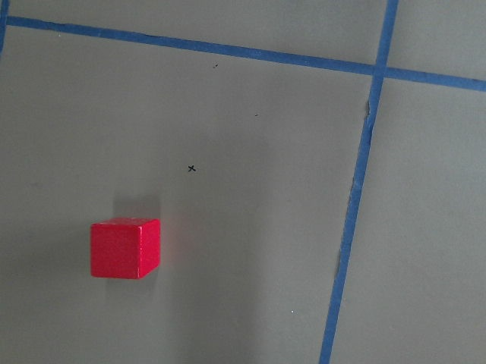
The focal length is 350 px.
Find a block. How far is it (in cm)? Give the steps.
Location: (125, 243)
Opposite edges: (90, 248), (159, 248)
Size in the image = 159 - 90 = 69 px
True size: about 6.6 cm
Depth = focal length * true size / size in the image = 350 * 6.6 / 69 = 33.5 cm
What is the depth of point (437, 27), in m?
0.332
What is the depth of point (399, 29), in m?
0.335
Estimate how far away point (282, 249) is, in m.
0.353
